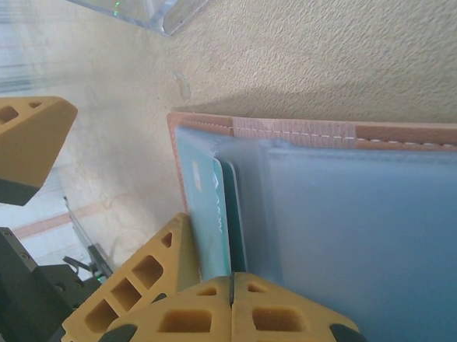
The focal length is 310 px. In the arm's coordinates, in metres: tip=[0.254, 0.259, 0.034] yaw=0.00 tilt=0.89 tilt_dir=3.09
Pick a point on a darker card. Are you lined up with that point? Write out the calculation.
Darker card: at (233, 219)
Spot straight below the gripper: (275, 264)
Gap right in the picture ≈ -0.016 m
Gap up in the picture ≈ 0.013 m
Picture right, in the arm's axes = (cos(yaw), sin(yaw)) = (cos(0.00), sin(0.00)) = (1.000, 0.000)
Picture up, in the arm's axes = (-sin(yaw), cos(yaw)) = (0.000, 1.000)
Move = gap right × picture right + gap up × picture up = -0.016 × (1.000, 0.000) + 0.013 × (0.000, 1.000) = (-0.016, 0.013) m
New position = tip + move = (0.254, 0.259) + (-0.016, 0.013) = (0.238, 0.272) m
Distance to move = √((-0.016)² + 0.013²) = 0.021 m
Lined up (within 0.02 m)? 0.021 ≥ 0.02, so no
